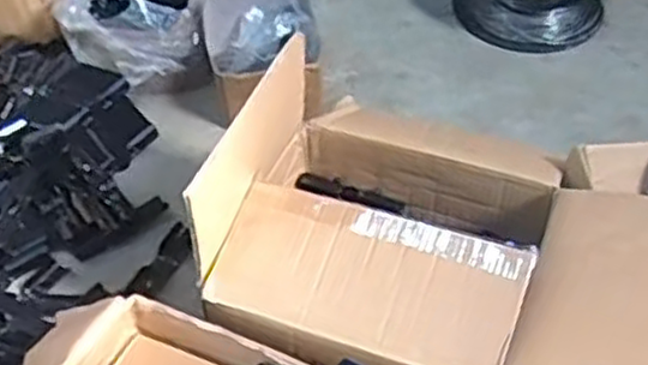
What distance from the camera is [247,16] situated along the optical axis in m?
1.285

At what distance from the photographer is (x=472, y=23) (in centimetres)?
136.1

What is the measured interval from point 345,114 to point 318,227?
256 mm

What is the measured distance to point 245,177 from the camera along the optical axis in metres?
0.862

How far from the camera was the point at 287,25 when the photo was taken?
1.126 m

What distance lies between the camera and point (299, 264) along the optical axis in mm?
817

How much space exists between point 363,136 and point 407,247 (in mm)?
223

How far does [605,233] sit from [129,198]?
1.962 feet

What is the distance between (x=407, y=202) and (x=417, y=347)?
11.09 inches

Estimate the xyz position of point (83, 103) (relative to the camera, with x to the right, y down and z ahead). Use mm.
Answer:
(-322, -102, 1159)

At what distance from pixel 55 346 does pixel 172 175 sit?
0.342 meters

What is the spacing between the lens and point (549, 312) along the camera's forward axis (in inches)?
30.62

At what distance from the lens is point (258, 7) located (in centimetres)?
127.8

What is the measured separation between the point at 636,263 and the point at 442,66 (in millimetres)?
526

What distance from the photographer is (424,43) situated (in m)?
1.320

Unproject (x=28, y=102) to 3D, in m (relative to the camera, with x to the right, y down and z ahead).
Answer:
(-0.393, -0.103, 1.157)

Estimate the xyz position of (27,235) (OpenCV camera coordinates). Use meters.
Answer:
(-0.358, 0.067, 1.029)

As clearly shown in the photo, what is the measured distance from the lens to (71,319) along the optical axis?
0.869 meters
